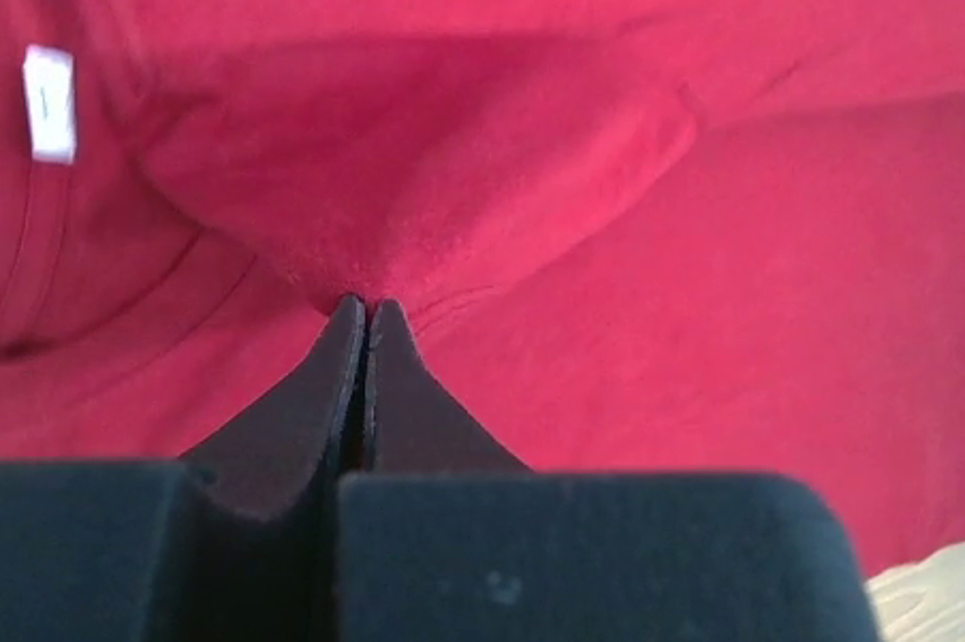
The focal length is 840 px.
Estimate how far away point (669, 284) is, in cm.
30.3
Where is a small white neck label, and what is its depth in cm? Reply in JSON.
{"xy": [50, 99], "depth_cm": 20.4}
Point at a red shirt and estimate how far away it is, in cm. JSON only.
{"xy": [690, 126], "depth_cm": 29.3}
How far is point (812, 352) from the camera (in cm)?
34.7
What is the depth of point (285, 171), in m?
0.22
